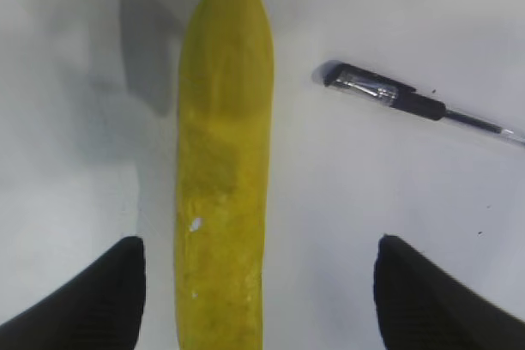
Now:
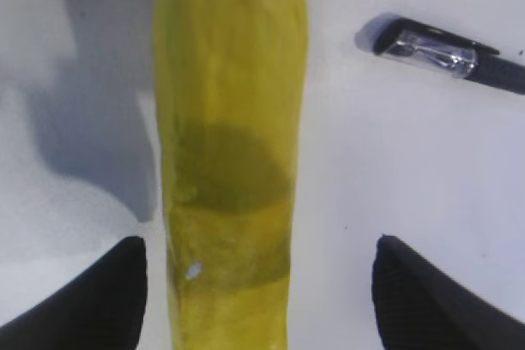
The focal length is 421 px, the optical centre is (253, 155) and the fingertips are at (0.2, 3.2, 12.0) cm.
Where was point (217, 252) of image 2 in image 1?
[213, 211]
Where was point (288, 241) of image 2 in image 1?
[263, 210]
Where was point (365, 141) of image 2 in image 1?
[321, 151]
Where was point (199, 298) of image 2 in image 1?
[198, 247]
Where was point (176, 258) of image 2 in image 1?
[183, 212]
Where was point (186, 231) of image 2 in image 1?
[191, 194]
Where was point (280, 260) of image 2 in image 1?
[256, 222]
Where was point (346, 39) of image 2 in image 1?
[304, 77]
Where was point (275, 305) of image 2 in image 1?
[253, 256]
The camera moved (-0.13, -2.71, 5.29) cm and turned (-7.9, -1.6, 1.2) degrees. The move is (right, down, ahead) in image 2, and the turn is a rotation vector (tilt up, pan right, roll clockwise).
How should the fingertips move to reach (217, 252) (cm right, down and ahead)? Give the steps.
Same point in image 1: (213, 211)
Lens distortion: small
With the camera's turn undone = (213, 211) rotated by (7.9, 1.6, -1.2) degrees = (226, 153)
Parallax in y = 153 - 252 = -99 px
Pixels from centre = 153 - 155 = -2 px
Depth = (focal length * move down - pixels from centre * move ahead) / parallax = (421 * (-2.71) - (-2) * 5.29) / (-99) = (-1140.91 - (-10.58)) / (-99) = -1130.33 / (-99) = 11.4 cm
Right of the camera = (x - centre x) * depth / focal length = (217 - 253) * 11.4 / 421 = -1.0 cm
Down from the camera = (y - centre y) * depth / focal length = (252 - 155) * 11.4 / 421 = 2.6 cm
From the fingertips = (right, down, depth) - fingertips = (-1.0, 2.6, 11.4) - (0.2, 3.2, 12.0) = (-1.2, -0.6, -0.6) cm
Between the fingers? yes
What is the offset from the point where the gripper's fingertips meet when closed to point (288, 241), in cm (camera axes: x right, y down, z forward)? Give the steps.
Same point in image 1: (263, 210)
Lens distortion: small
With the camera's turn undone = (263, 210) rotated by (7.9, 1.6, -1.2) degrees = (275, 151)
Parallax in y = 151 - 241 = -90 px
Pixels from centre = 151 - 155 = -4 px
Depth = (focal length * move down - pixels from centre * move ahead) / parallax = (421 * (-2.71) - (-4) * 5.29) / (-90) = (-1140.91 - (-21.16)) / (-90) = -1119.75 / (-90) = 12.4 cm
Right of the camera = (x - centre x) * depth / focal length = (288 - 253) * 12.4 / 421 = 1.0 cm
Down from the camera = (y - centre y) * depth / focal length = (241 - 155) * 12.4 / 421 = 2.5 cm
From the fingertips = (right, down, depth) - fingertips = (1.0, 2.5, 12.4) - (0.2, 3.2, 12.0) = (0.8, -0.7, 0.4) cm
Between the fingers? maybe
